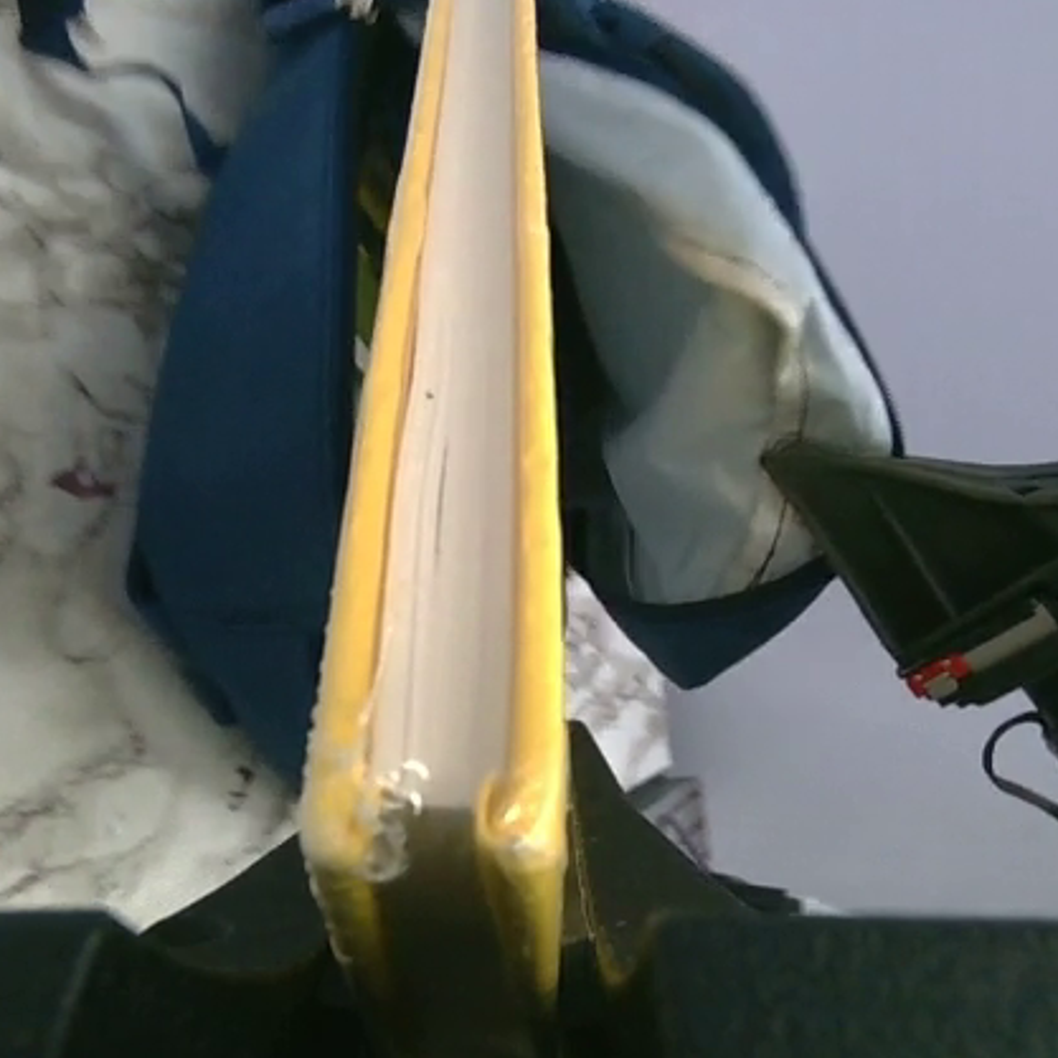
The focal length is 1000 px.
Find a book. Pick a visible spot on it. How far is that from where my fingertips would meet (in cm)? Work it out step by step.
Where the fingertips would meet: pixel (498, 739), depth: about 14.9 cm
Book: pixel (445, 503), depth: about 6.4 cm
Ahead = object depth - fingertip depth = 6.4 - 14.9 = -8.5 cm
Right of the fingertips: about 0.0 cm
Down from the fingertips: about -2.6 cm
Straight-line distance = sqrt(ahead^2 + right^2 + down^2) = sqrt((-8.5)^2 + 0.0^2 + (-2.6)^2) = 8.9 cm
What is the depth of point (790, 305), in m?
0.295
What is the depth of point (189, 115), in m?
0.405
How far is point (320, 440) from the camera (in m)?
0.293
